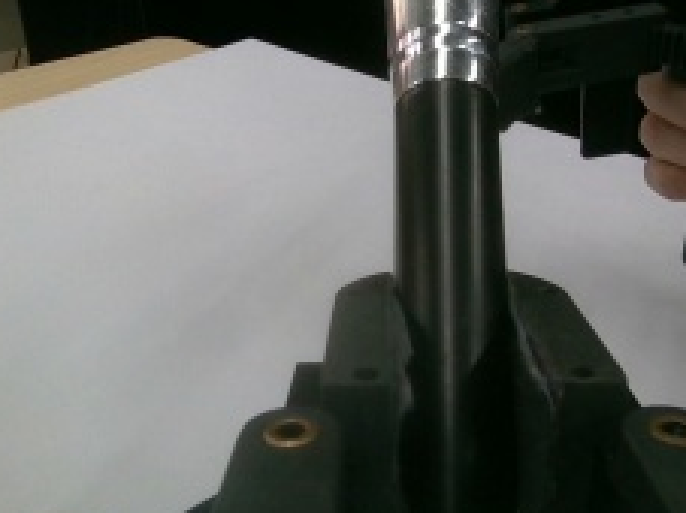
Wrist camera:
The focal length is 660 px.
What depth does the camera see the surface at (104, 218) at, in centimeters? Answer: ~34.7 centimeters
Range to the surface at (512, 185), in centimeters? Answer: ~44.7 centimeters
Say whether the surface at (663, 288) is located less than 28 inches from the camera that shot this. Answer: yep
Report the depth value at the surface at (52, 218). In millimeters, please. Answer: ~340 millimeters
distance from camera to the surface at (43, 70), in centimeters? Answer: ~55.6 centimeters
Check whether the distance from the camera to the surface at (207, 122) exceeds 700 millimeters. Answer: nope
